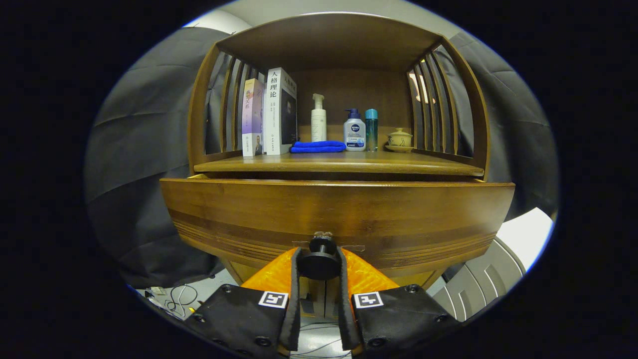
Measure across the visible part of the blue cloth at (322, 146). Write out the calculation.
Real size ≈ 13.4 cm
Edge pixels: (291, 147), (345, 146)
Size in pixels = √((345 - 291)² + (147 - 146)²) = 54 px
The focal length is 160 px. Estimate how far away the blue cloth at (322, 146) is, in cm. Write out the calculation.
Distance = focal length · real size / size in pixels = 160 · 13.4 / 54 = 39.7 cm
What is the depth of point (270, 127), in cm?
34.3
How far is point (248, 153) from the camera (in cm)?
35.9
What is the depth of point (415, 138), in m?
0.462
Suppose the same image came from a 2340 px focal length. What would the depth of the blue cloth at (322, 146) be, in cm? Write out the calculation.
Distance = focal length · real size / size in pixels = 2340 · 13.4 / 54 = 580.7 cm
